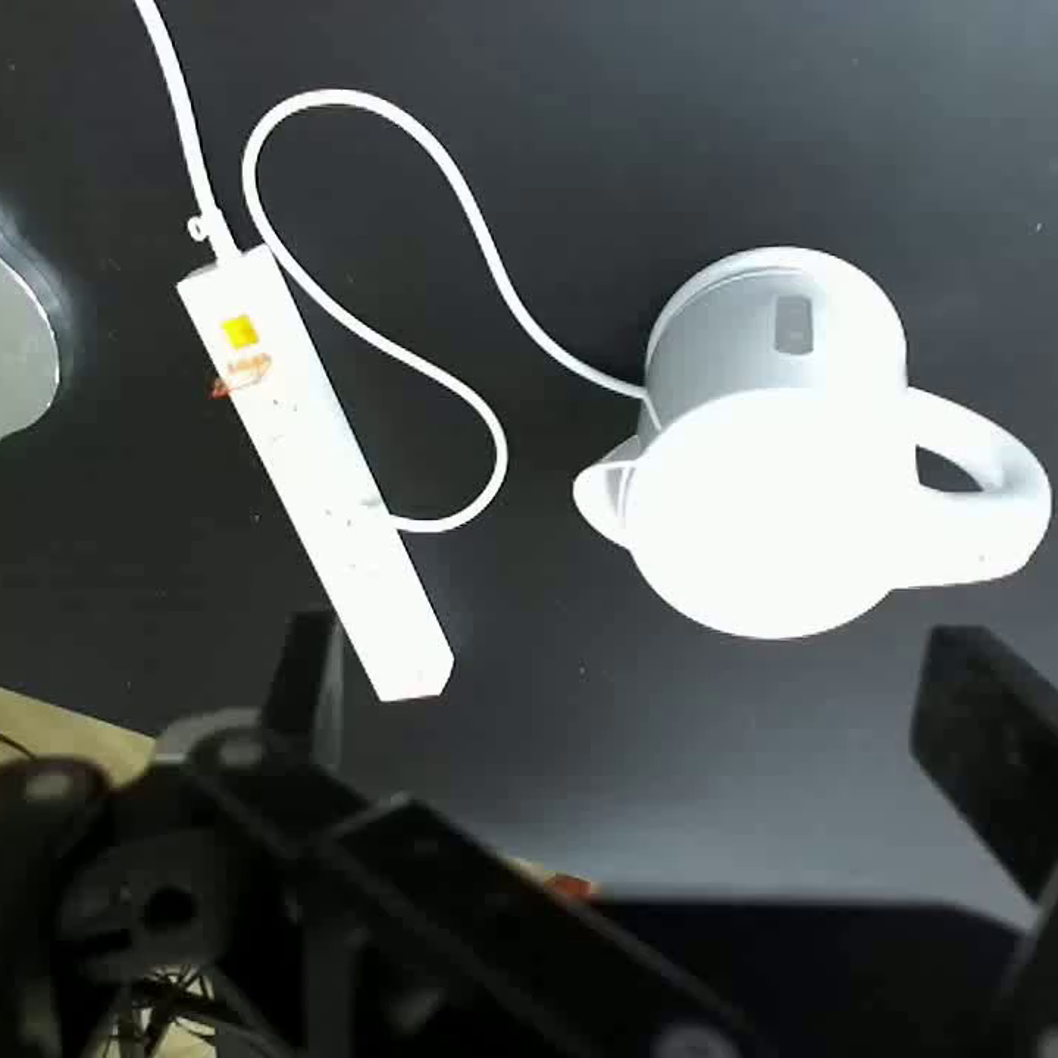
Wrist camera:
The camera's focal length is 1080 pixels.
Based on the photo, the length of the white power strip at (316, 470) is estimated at 329 millimeters.
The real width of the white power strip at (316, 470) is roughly 60 millimeters.
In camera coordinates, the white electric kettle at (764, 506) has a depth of 458 millimeters.
